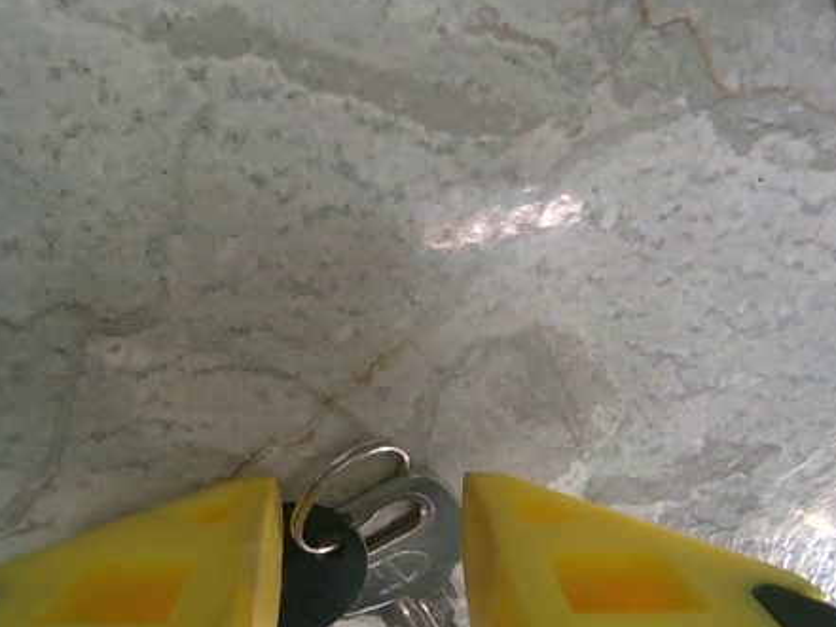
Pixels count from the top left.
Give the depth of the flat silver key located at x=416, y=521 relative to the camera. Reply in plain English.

It's 11 cm away.

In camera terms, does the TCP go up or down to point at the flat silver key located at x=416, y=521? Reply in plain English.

Down, in its own frame.

